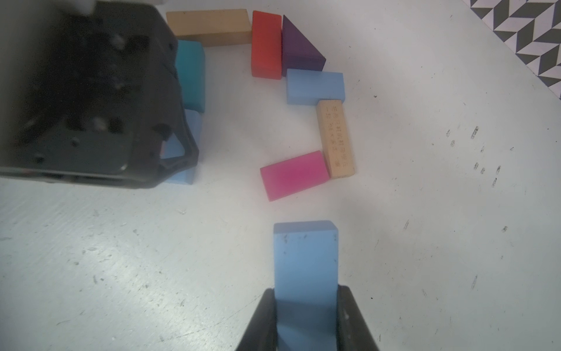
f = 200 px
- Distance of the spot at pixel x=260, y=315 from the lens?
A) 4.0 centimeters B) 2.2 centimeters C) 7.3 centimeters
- C) 7.3 centimeters
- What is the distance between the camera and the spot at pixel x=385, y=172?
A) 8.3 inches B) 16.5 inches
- A) 8.3 inches
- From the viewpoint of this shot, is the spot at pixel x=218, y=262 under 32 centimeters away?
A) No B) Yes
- B) Yes
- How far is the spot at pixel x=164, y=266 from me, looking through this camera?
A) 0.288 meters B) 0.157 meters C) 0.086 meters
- B) 0.157 meters
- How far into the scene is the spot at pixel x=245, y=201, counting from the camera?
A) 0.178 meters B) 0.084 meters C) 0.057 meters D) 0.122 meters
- A) 0.178 meters
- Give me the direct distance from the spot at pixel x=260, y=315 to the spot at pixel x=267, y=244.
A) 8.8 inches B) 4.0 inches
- B) 4.0 inches
